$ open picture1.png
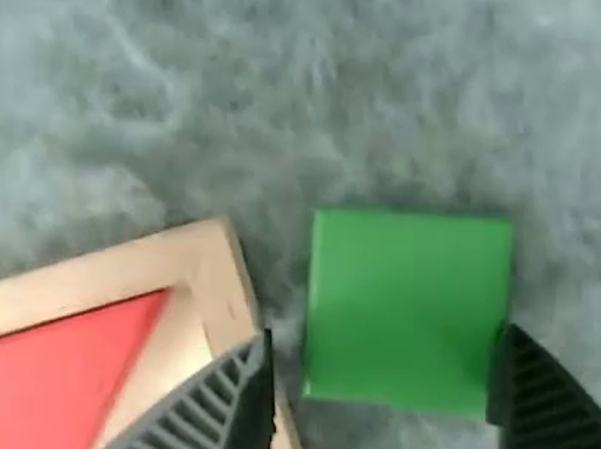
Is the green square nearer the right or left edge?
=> right
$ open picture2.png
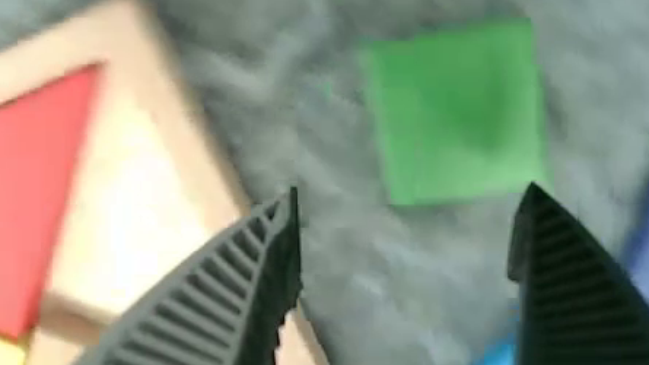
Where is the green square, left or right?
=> right
